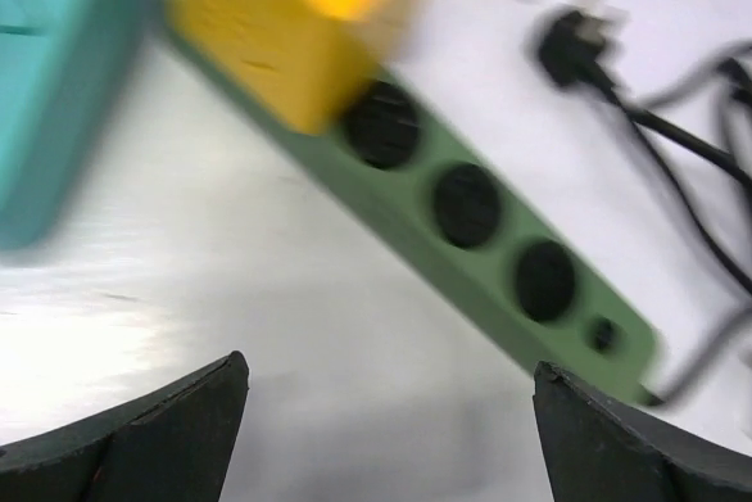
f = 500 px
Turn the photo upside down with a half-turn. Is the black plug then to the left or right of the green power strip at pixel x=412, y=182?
left
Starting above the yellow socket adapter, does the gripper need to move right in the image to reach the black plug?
yes
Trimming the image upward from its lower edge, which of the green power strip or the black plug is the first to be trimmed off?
the green power strip
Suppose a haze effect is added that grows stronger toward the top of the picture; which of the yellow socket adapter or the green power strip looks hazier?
the yellow socket adapter
